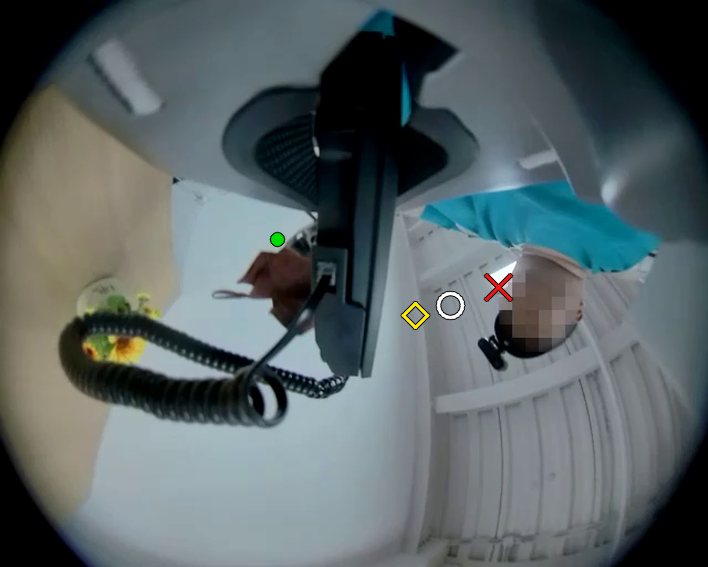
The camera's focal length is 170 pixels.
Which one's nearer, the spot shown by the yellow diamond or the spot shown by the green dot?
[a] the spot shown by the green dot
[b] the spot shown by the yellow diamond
a
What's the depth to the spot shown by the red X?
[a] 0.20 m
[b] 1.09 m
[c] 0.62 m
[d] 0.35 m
b
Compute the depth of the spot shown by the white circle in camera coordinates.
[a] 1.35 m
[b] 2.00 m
b
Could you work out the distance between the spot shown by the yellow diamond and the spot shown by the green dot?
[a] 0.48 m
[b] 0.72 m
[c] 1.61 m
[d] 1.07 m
c
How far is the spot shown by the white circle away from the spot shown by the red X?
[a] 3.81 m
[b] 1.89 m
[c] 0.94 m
c
